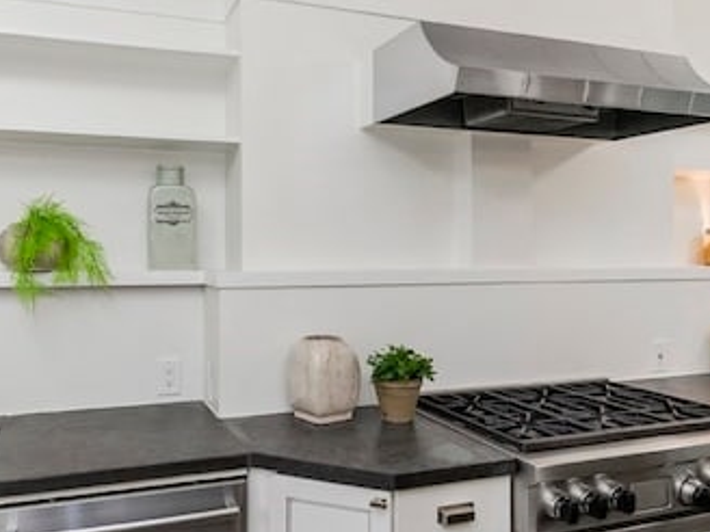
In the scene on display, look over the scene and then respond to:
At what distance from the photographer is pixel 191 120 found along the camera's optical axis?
93.9 inches

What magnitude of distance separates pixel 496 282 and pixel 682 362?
0.97 m

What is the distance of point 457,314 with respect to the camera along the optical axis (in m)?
2.51

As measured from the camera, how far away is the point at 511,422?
2115 mm

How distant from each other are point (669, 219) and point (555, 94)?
1.26m

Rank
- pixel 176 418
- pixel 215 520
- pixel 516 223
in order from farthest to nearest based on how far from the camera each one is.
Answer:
pixel 516 223 → pixel 176 418 → pixel 215 520

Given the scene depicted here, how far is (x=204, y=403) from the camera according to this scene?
7.76ft

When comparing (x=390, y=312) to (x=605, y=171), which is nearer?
(x=390, y=312)

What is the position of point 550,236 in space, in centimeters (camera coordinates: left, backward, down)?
(-74, -277, -12)

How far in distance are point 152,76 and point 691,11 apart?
104 inches

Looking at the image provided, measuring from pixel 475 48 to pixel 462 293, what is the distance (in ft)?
2.79

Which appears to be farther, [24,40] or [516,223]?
[516,223]

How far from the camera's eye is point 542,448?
1.90 meters

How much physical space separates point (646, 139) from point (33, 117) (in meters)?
2.33

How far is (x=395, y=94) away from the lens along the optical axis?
2181 mm

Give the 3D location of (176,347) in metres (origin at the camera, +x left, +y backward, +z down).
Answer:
(0.61, -2.37, 0.27)

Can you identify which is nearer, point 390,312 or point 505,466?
point 505,466

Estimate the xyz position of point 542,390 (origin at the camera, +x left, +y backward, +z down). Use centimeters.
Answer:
(-64, -256, 43)

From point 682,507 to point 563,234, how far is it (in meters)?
1.08

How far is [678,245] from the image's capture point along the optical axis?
348 centimetres

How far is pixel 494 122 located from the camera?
2.39 meters

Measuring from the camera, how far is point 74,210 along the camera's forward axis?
2.24 meters

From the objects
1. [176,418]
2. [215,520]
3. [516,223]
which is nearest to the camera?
[215,520]
